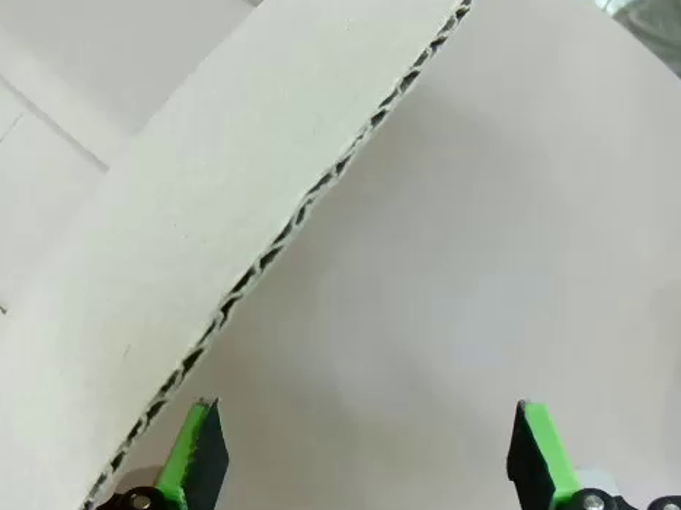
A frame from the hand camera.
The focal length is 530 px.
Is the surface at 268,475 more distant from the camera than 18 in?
No.
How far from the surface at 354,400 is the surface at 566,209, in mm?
About 158 mm.
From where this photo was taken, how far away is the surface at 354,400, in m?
About 0.248 m.
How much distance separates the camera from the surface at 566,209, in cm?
About 27.8 cm.
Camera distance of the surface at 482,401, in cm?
About 25.4 cm.
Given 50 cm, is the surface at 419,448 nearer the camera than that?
Yes.
